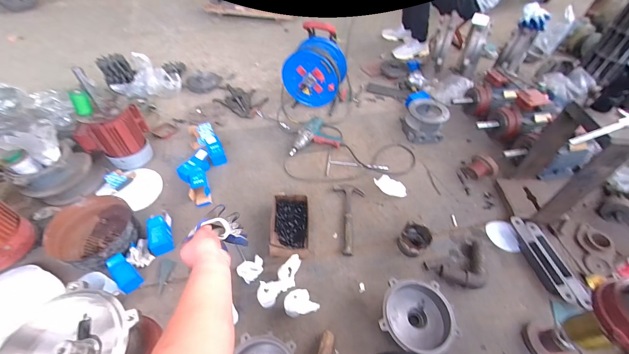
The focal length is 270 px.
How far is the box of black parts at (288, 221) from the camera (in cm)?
101.0
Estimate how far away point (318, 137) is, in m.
1.279
